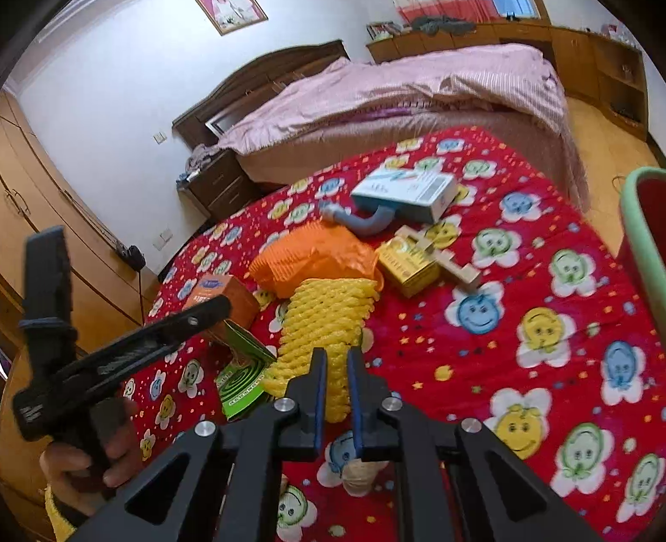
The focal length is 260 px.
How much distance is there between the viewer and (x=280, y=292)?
0.645ft

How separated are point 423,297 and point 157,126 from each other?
2.260 metres

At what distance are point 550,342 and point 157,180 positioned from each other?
2.259 meters

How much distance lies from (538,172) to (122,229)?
2284 mm

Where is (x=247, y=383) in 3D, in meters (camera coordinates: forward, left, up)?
(0.162, 0.060, -0.077)

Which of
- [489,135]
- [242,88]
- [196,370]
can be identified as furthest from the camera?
[242,88]

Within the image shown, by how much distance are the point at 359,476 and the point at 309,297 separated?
0.107 m

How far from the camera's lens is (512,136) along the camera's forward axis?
498 mm

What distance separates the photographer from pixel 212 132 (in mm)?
1736

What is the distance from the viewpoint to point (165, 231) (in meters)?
1.776

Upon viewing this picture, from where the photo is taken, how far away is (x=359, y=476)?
9.5 centimetres

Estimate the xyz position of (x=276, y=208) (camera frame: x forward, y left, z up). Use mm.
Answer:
(347, 78, 86)

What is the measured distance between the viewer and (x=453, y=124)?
23.91 inches

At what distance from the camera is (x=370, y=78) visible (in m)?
1.284

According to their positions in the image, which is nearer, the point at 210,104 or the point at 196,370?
the point at 196,370

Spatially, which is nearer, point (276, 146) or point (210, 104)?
point (276, 146)

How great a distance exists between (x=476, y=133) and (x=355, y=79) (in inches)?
67.50

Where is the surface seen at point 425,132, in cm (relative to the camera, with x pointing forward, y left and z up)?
(69.3, -28.3, 43.3)

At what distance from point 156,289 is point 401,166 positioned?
5.932 feet

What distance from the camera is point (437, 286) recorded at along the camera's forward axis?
0.158 m

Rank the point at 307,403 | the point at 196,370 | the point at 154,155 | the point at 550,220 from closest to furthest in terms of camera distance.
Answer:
the point at 307,403 < the point at 550,220 < the point at 196,370 < the point at 154,155

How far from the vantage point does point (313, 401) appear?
0.259 ft
